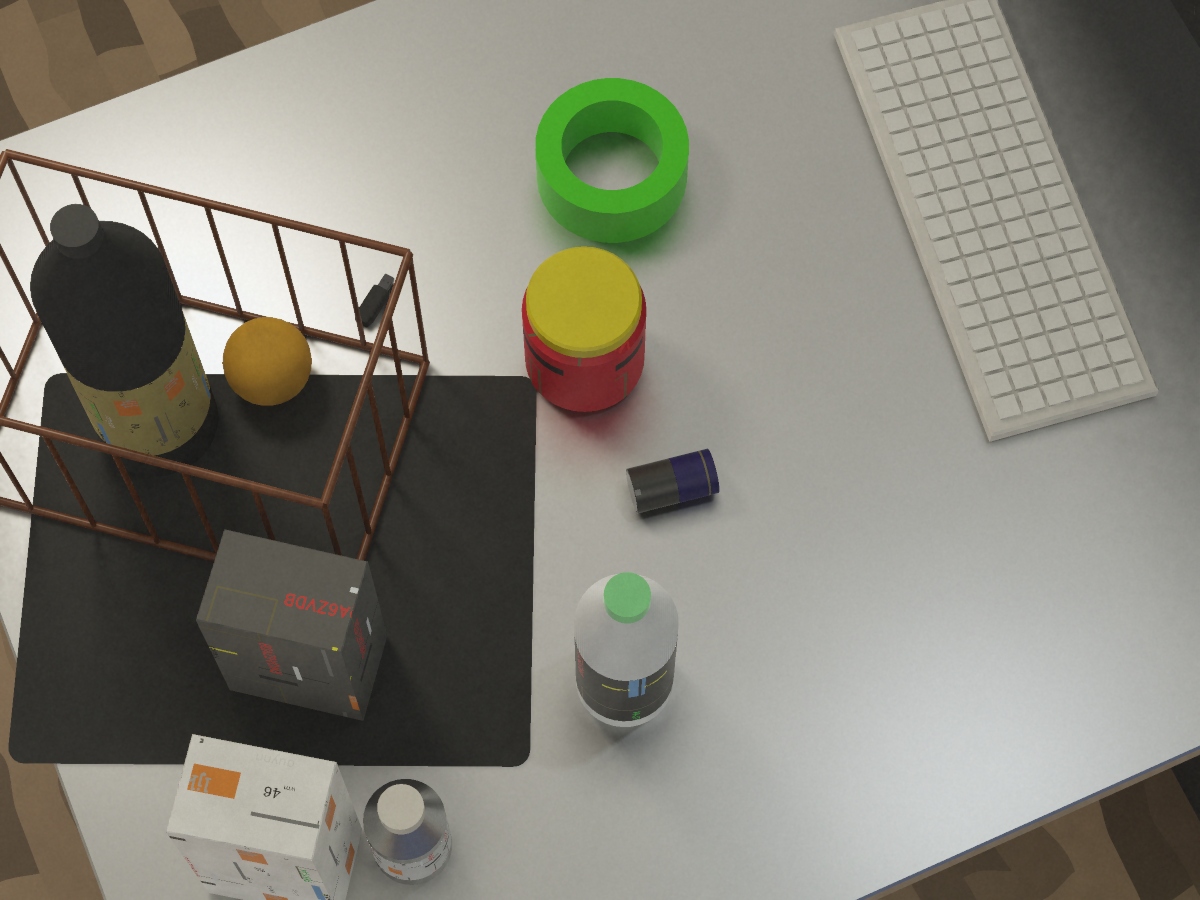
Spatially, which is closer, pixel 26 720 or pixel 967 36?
pixel 26 720

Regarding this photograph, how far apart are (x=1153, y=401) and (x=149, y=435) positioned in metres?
0.727

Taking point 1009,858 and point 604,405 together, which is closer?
point 604,405

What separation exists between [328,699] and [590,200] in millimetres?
419

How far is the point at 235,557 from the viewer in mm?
1595

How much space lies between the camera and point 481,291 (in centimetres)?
184.4

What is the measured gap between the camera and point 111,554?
5.787ft

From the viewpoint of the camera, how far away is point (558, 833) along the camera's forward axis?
1689 mm

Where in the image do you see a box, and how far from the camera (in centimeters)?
[264,822], 150.9 centimeters

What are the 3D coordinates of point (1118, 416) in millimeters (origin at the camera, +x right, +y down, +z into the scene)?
(380, -25, 1806)

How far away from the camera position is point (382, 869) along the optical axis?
166.7cm

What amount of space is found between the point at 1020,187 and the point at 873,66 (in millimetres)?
150

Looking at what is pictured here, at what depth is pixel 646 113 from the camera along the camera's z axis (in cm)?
184.8

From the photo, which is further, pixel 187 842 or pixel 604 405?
pixel 604 405

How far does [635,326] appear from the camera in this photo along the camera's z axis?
1.723 m

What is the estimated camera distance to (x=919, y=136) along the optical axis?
1874 mm

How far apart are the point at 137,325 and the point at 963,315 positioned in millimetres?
615

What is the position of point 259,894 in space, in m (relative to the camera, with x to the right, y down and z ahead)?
(-0.227, 0.296, 1.641)
